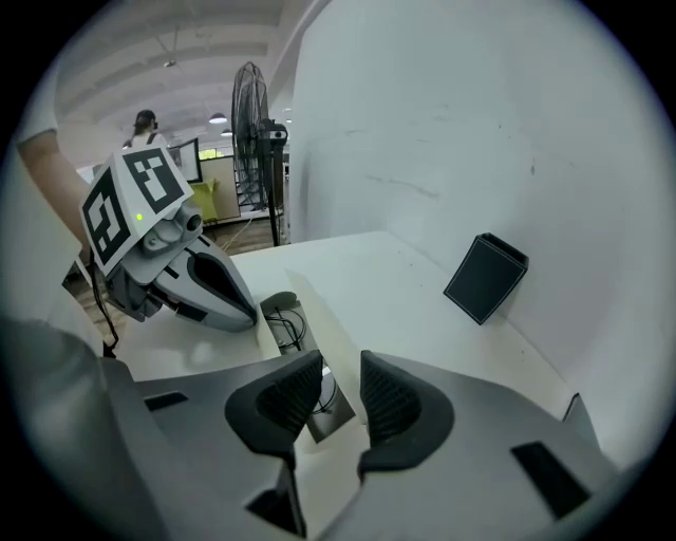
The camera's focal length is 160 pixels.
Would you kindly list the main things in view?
Two grippers, black-and-white markers, an open box with cables, a black container, a white table, a standing fan, people
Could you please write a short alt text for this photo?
A wrist-level view of gripper jaws over a white table, with a second gripper working at an open box.
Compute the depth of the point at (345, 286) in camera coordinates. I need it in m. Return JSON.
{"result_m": 0.265}
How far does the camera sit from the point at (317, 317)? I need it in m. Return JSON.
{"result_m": 0.211}
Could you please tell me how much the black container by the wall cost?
The photo doesn't show its price.
